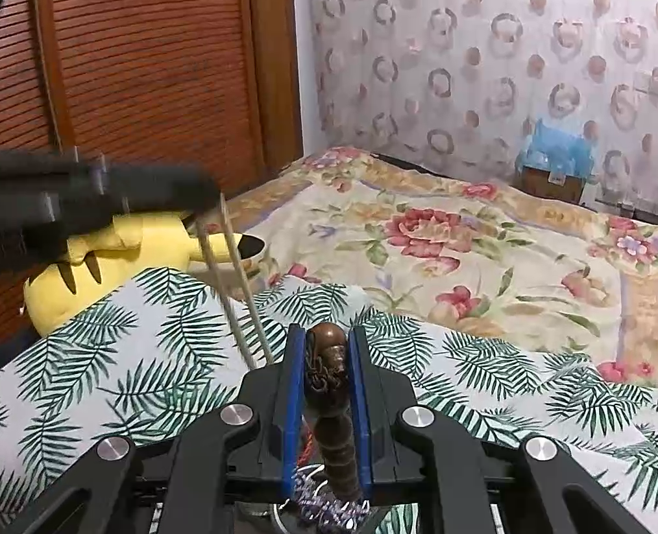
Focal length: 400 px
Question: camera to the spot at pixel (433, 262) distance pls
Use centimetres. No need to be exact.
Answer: 99 centimeters

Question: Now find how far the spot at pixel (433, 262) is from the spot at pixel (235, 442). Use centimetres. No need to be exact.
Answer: 96 centimeters

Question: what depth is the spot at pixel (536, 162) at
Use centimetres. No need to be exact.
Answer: 166 centimeters

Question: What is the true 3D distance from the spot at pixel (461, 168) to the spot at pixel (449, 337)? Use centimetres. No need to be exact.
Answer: 151 centimeters

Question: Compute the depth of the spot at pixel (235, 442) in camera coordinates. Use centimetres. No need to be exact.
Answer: 7 centimeters

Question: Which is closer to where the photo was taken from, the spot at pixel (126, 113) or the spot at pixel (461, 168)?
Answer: The spot at pixel (126, 113)

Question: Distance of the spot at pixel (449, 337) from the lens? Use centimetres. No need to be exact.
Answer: 75 centimeters

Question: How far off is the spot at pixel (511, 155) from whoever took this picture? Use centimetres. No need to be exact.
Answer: 183 centimeters

